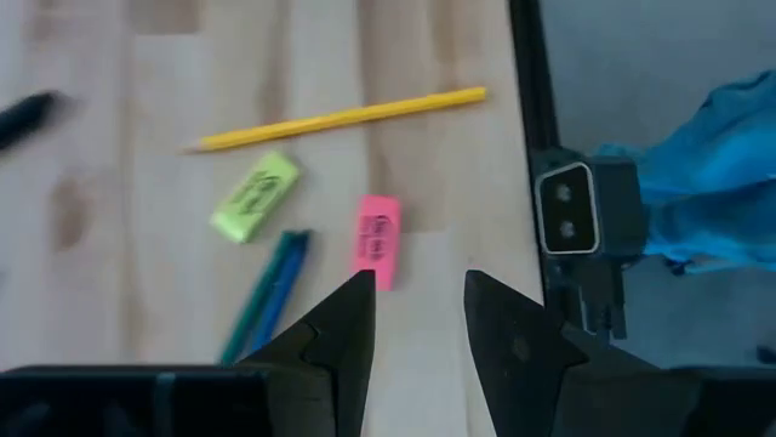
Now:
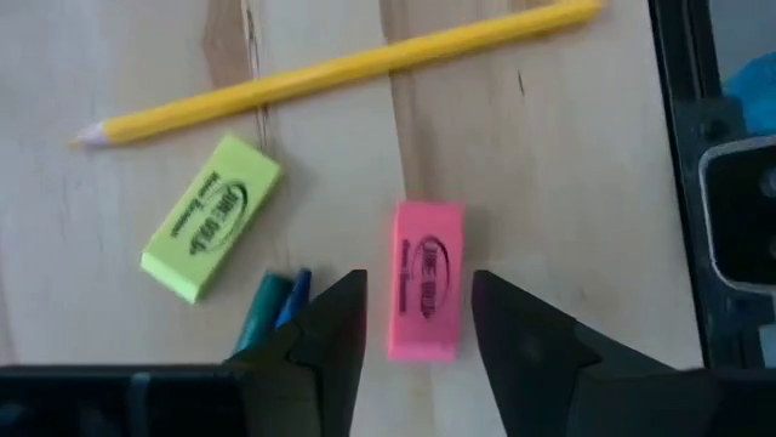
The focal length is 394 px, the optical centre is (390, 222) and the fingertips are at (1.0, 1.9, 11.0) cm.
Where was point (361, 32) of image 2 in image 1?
[348, 99]
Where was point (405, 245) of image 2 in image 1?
[366, 219]
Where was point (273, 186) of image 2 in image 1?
[294, 180]
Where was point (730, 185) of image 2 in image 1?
[549, 195]
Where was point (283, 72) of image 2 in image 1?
[303, 118]
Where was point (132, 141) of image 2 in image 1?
[216, 150]
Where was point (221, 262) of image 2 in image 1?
[260, 220]
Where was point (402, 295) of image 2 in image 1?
[362, 246]
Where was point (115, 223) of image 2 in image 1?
[200, 194]
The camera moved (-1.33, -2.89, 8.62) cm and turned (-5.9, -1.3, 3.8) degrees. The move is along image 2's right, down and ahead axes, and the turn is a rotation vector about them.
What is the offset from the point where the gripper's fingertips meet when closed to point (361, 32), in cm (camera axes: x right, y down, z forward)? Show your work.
Match in image 1: (348, 99)
Lens distortion: small
Corrected for the turn = (348, 99) rotated by (5.9, 1.3, -3.8) degrees = (346, 56)
Disparity in y = 56 − 32 = 24 px
Pixels from centre = 56 − 222 = -166 px
Depth = (focal length × move down − pixels from centre × move ahead) ÷ disparity = (394 × (-2.89) − (-166) × 8.62) ÷ 24 = (-1138.66 − (-1430.92)) ÷ 24 = 292.26 ÷ 24 = 12.2 cm
Right of the camera = (x − centre x) × depth ÷ focal length = (361 − 390) × 12.2 ÷ 394 = -0.9 cm
Down from the camera = (y − centre y) × depth ÷ focal length = (32 − 222) × 12.2 ÷ 394 = -5.9 cm
Offset = (right, down, depth) − fingertips = (-0.9, -5.9, 12.2) − (1.0, 1.9, 11.0) = (-1.9, -7.8, 1.2) cm
Between the fingers? no
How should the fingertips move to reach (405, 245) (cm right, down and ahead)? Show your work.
Match in image 1: (366, 219)
Lens distortion: small
Corrected for the turn = (366, 219) rotated by (5.9, 1.3, -3.8) degrees = (373, 180)
Disparity in y = 180 − 245 = -65 px
Pixels from centre = 180 − 222 = -42 px
Depth = (focal length × move down − pixels from centre × move ahead) ÷ disparity = (394 × (-2.89) − (-42) × 8.62) ÷ (-65) = (-1138.66 − (-362.04)) ÷ (-65) = -776.62 ÷ (-65) = 11.9 cm
Right of the camera = (x − centre x) × depth ÷ focal length = (405 − 390) × 11.9 ÷ 394 = 0.5 cm
Down from the camera = (y − centre y) × depth ÷ focal length = (245 − 222) × 11.9 ÷ 394 = 0.7 cm
Offset = (right, down, depth) − fingertips = (0.5, 0.7, 11.9) − (1.0, 1.9, 11.0) = (-0.5, -1.2, 0.9) cm
Between the fingers? maybe
